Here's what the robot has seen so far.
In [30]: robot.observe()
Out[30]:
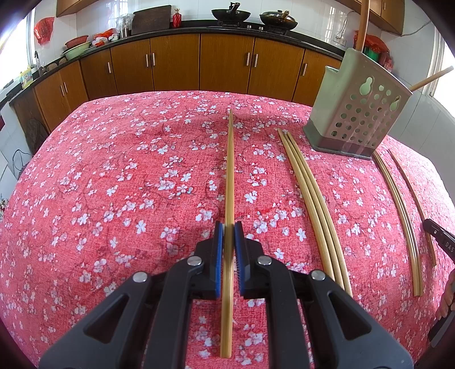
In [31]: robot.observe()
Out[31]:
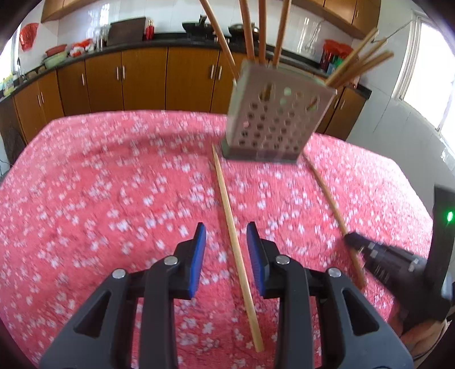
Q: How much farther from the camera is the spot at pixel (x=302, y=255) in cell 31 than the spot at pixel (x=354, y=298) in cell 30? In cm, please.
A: 7.0 cm
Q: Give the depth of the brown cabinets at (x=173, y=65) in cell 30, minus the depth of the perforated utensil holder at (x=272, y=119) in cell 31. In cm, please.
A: 79.9 cm
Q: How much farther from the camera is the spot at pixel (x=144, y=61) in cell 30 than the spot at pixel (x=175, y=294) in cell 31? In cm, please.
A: 88.1 cm
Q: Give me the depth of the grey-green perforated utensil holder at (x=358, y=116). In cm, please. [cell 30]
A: about 15.3 cm
